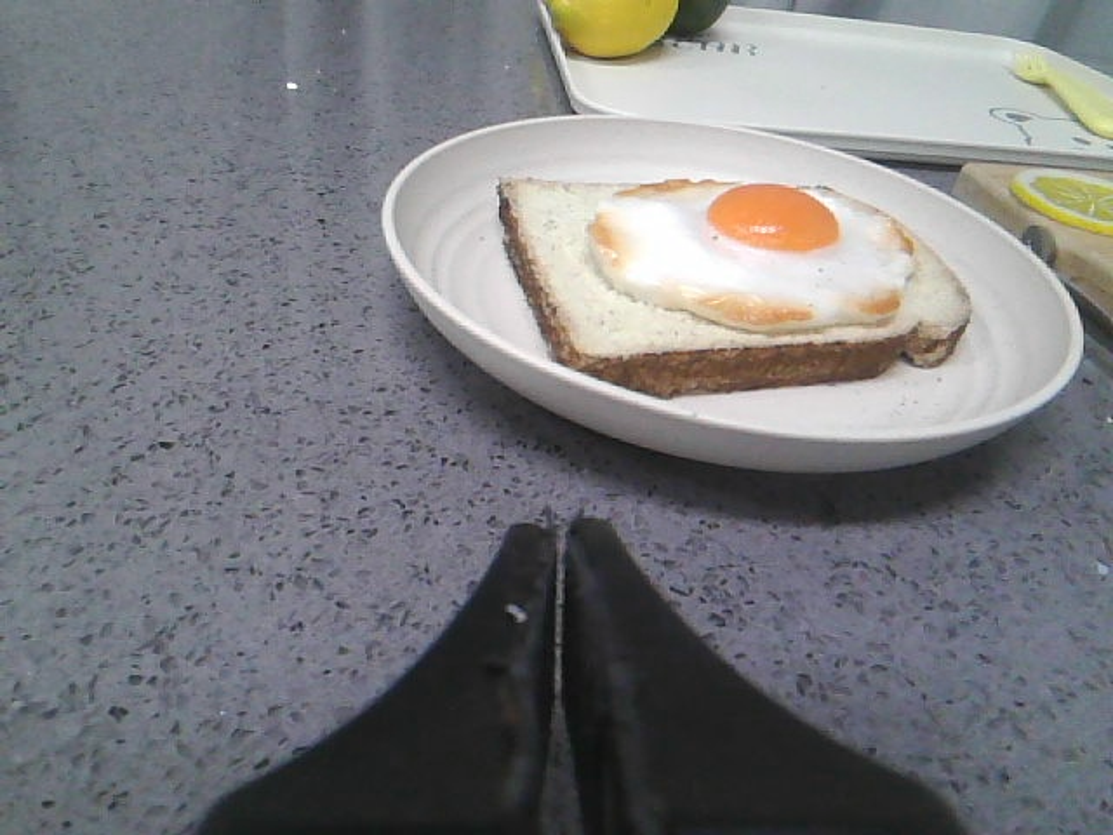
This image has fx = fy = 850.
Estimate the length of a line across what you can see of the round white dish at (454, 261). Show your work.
Actual size ~ 17.8 cm
Opposite edges: (382, 231), (1078, 362)
Apparent size = sqrt((1078 - 382)**2 + (362 - 231)**2) = 708 px
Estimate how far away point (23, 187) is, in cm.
29.0
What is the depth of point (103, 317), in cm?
23.1
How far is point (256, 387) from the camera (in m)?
0.21
